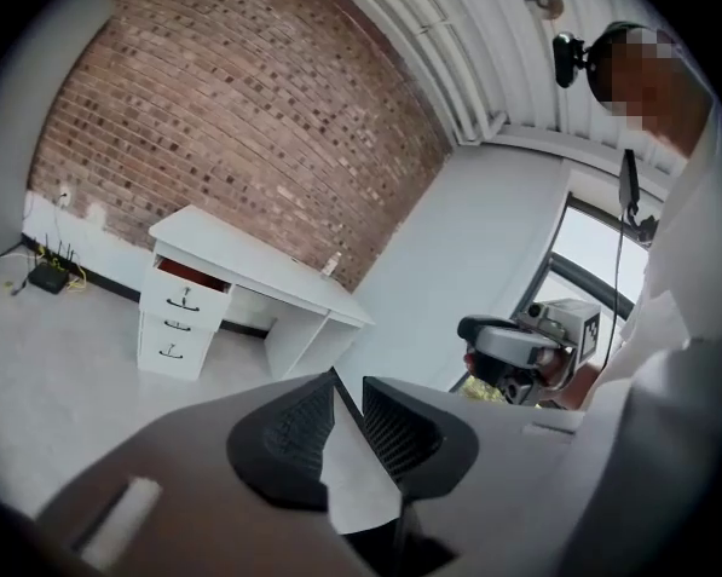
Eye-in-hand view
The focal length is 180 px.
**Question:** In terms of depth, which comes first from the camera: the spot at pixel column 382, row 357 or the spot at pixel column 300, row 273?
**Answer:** In this photo, of the spot at pixel column 382, row 357 and the spot at pixel column 300, row 273, the one closer to the camera is the spot at pixel column 300, row 273.

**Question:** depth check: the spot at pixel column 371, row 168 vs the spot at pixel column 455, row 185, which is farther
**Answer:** Depth comparison of the spot at pixel column 371, row 168 and the spot at pixel column 455, row 185: the farther is the spot at pixel column 455, row 185.

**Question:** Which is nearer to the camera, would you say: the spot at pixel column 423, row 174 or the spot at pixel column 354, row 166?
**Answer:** Weighing the spot at pixel column 423, row 174 against the spot at pixel column 354, row 166 for camera distance, the nearer is the spot at pixel column 354, row 166.

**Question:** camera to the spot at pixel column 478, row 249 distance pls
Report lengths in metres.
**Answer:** The spot at pixel column 478, row 249 appears at a camera distance of 1.21 meters.

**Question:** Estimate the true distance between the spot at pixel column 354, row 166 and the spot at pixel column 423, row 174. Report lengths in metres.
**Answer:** The vector from the spot at pixel column 354, row 166 to the spot at pixel column 423, row 174 has a length of 0.77 meters.

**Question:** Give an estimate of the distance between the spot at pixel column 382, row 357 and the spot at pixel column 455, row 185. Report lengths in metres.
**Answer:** As the crow flies, the spot at pixel column 382, row 357 to the spot at pixel column 455, row 185 is 1.67 meters.

